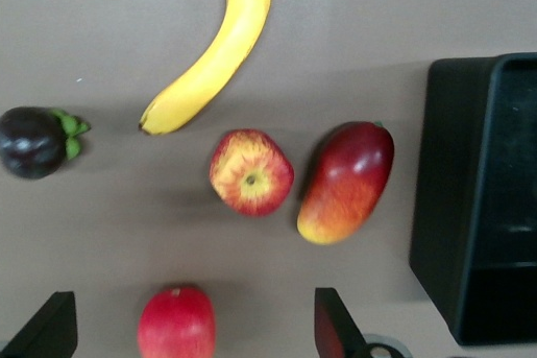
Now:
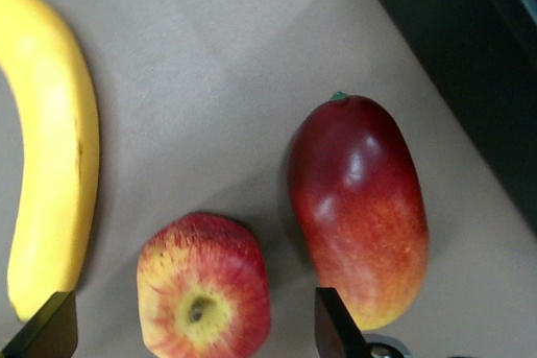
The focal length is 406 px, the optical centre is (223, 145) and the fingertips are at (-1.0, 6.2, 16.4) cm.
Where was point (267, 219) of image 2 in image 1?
[294, 159]
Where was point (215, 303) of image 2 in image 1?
[261, 182]
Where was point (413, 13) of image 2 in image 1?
[438, 107]
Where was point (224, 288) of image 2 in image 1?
[273, 178]
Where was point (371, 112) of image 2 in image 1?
[388, 142]
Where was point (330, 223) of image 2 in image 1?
[335, 179]
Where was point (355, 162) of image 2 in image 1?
[364, 160]
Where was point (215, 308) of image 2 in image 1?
[259, 184]
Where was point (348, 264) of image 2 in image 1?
[330, 204]
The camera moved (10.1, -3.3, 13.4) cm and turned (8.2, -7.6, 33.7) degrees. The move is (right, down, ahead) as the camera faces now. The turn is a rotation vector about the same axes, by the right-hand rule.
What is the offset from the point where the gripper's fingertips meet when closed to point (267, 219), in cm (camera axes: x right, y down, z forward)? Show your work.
In image 1: (294, 159)
Lens distortion: small
Corrected for the turn = (294, 159) rotated by (-8.2, 7.6, -33.7) degrees = (362, 156)
Disparity in x = 362 - 267 = 95 px
Pixels from centre = 362 - 223 = 139 px
Depth = (focal length · move right - pixels from centre · move ahead) / disparity = (406 · 10.1 - 139 · 13.4) / 95 = (4100.6 - 1862.6) / 95 = 2238 / 95 = 23.6 cm
Right of the camera = (x - centre x) · depth / focal length = (267 - 223) · 23.6 / 406 = 2.6 cm
Down from the camera = (y - centre y) · depth / focal length = (219 - 145) · 23.6 / 406 = 4.3 cm
Offset = (right, down, depth) - fingertips = (2.6, 4.3, 23.6) - (-1.0, 6.2, 16.4) = (3.6, -1.9, 7.2) cm
Between the fingers? no
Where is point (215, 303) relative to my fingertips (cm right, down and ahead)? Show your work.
In image 1: (261, 182)
Lens distortion: small
Corrected for the turn = (261, 182) rotated by (-8.2, 7.6, -33.7) degrees = (347, 195)
Disparity in x = 347 - 215 = 132 px
Pixels from centre = 347 - 223 = 124 px
Depth = (focal length · move right - pixels from centre · move ahead) / disparity = (406 · 10.1 - 124 · 13.4) / 132 = (4100.6 - 1661.6) / 132 = 2439 / 132 = 18.5 cm
Right of the camera = (x - centre x) · depth / focal length = (215 - 223) · 18.5 / 406 = -0.4 cm
Down from the camera = (y - centre y) · depth / focal length = (303 - 145) · 18.5 / 406 = 7.2 cm
Offset = (right, down, depth) - fingertips = (-0.4, 7.2, 18.5) - (-1.0, 6.2, 16.4) = (0.6, 1.0, 2.1) cm
Between the fingers? no
